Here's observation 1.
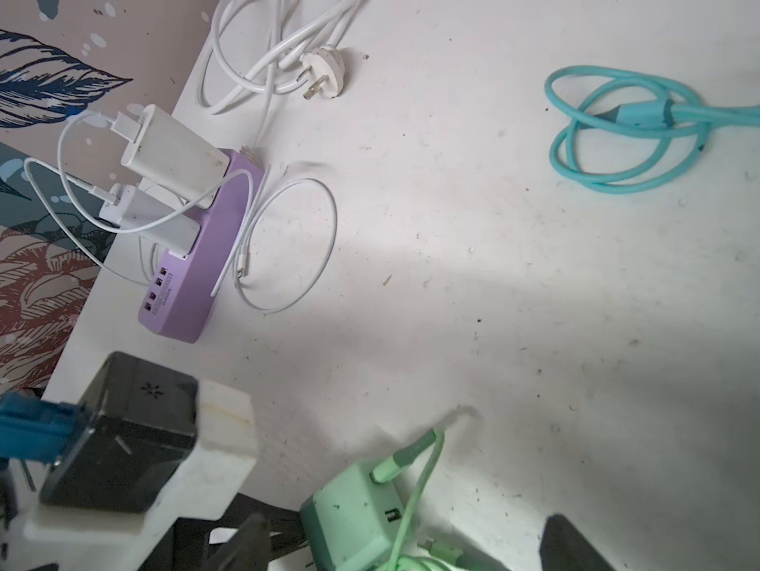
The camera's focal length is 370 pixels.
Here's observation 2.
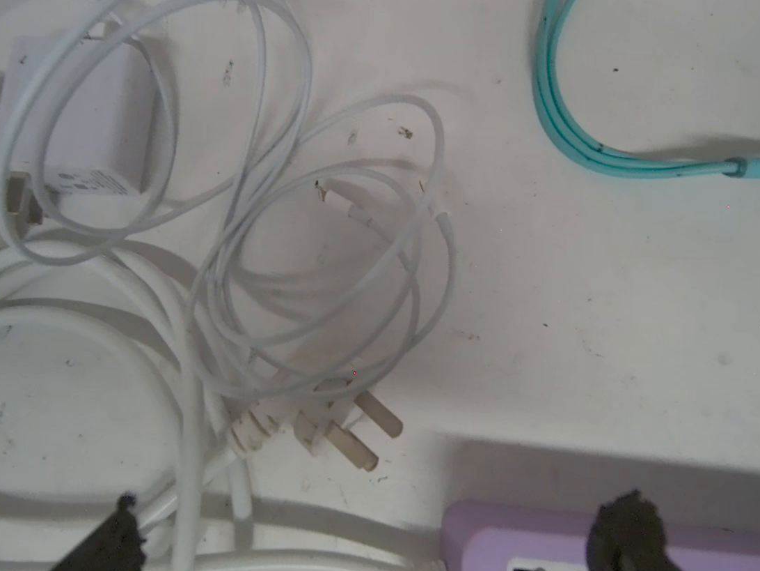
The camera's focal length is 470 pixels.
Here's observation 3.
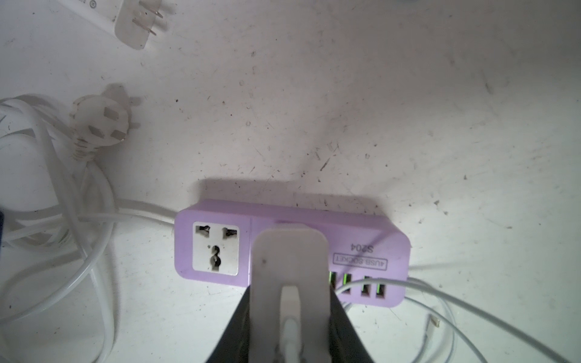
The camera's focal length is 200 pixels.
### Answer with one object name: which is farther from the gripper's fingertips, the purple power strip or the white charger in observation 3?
the white charger

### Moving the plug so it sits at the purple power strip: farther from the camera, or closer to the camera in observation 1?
farther

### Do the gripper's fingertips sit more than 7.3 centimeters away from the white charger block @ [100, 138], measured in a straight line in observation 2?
yes

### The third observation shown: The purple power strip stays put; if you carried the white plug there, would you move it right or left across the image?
right

